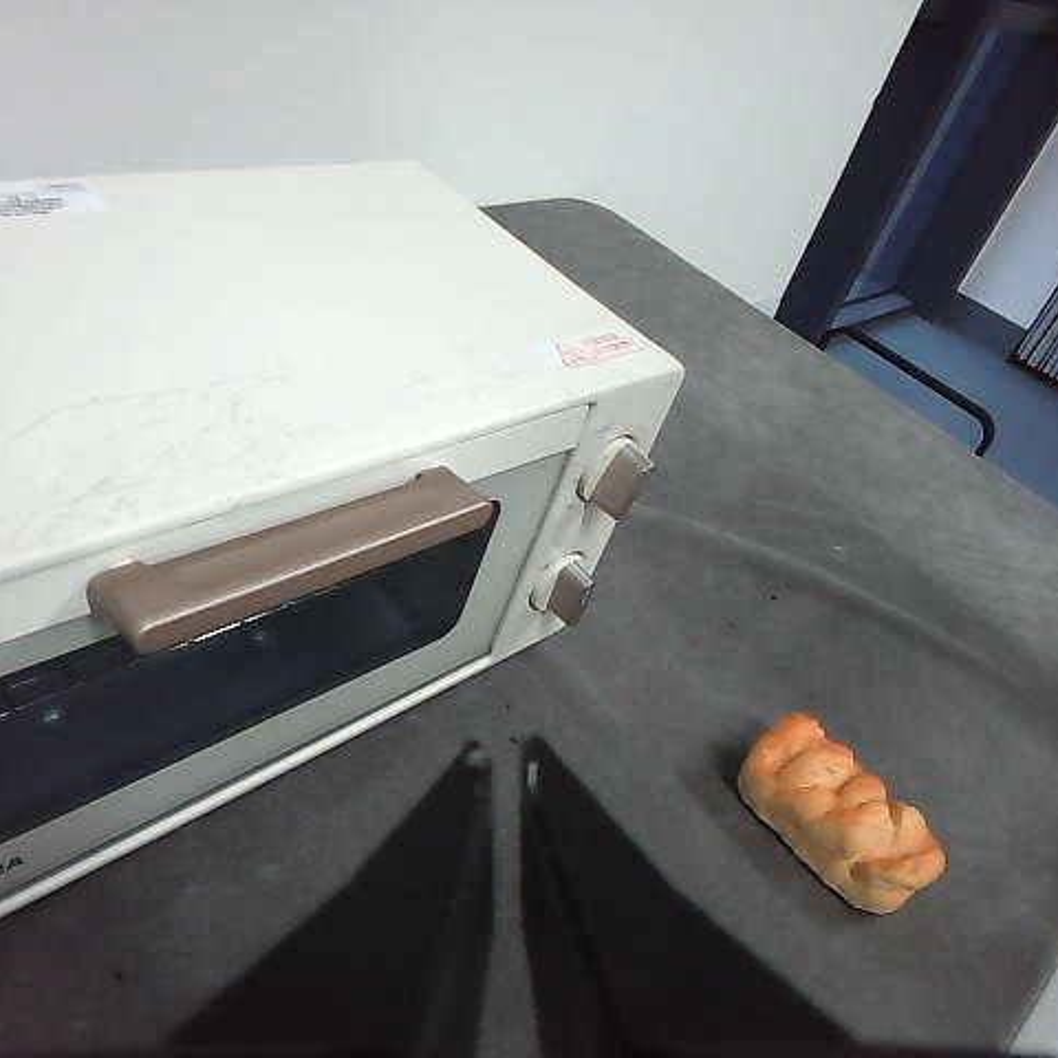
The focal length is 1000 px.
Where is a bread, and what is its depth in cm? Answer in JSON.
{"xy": [840, 812], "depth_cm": 49.9}
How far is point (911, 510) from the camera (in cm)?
83.6
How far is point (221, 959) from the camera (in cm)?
40.4
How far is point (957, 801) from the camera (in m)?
0.594
